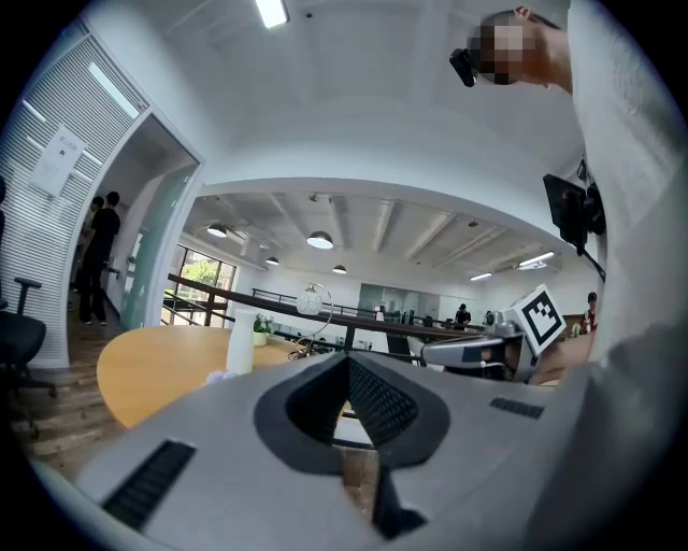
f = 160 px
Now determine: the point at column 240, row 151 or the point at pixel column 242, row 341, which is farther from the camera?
the point at column 240, row 151
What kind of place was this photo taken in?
It was taken indoors, in what looks like an office with a white ceiling and a railing.
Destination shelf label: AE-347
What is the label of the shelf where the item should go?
The item should go to the shelf labelled AE-347.
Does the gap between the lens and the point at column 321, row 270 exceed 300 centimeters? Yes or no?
yes
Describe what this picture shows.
A wide fisheye view past a gripper shows a wooden table with a potted plant, a dark railing, hanging lamps and several people in a bright indoor space.
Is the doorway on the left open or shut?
The doorway on the left is open.
